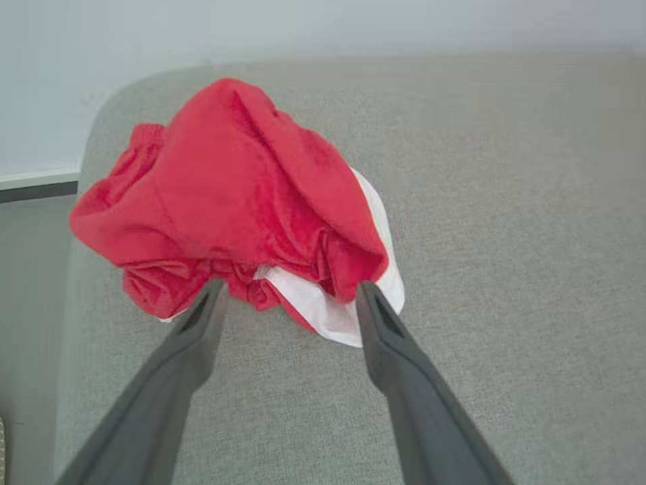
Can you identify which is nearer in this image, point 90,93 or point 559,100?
point 559,100

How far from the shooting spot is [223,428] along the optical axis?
178 millimetres

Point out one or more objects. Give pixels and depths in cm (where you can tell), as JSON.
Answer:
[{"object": "clothing", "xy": [243, 195]}, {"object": "seat", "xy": [539, 269], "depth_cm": 23.3}]

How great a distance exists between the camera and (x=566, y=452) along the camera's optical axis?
0.584 feet

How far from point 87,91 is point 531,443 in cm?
63.8

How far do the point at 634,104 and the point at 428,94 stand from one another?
20.6cm

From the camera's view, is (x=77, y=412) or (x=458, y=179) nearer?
(x=77, y=412)

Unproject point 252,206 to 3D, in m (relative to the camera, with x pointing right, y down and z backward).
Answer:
(-0.033, -0.016, -0.148)

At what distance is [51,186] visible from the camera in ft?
1.95

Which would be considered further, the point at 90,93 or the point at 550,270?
the point at 90,93

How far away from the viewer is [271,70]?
1.090 feet

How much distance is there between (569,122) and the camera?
0.31 m

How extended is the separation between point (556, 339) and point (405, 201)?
5.20 inches

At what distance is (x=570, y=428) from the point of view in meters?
0.18

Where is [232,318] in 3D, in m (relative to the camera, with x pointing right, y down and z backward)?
(-0.061, 0.050, -0.208)

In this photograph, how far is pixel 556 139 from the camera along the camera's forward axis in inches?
11.76

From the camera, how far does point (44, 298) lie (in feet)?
1.75

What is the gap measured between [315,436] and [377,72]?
32.5cm
